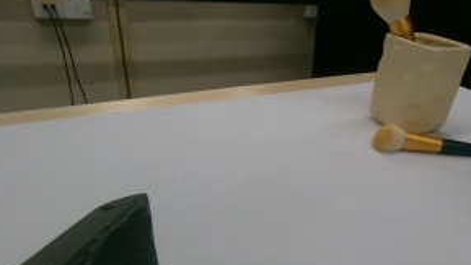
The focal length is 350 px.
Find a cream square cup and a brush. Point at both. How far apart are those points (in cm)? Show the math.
Cream square cup: at (421, 69), depth ~ 39.0 cm
Brush: at (391, 139), depth ~ 38.8 cm
Gap across the image ~ 8.5 cm
Depth gap = 39.0 - 38.8 = 0.2 cm
Distance = sqrt(gap across the image**2 + depth gap**2) = sqrt(8.5**2 + 0.2**2) = 8.5 cm
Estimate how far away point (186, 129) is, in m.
0.391
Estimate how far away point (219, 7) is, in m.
1.486
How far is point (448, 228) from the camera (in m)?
0.289
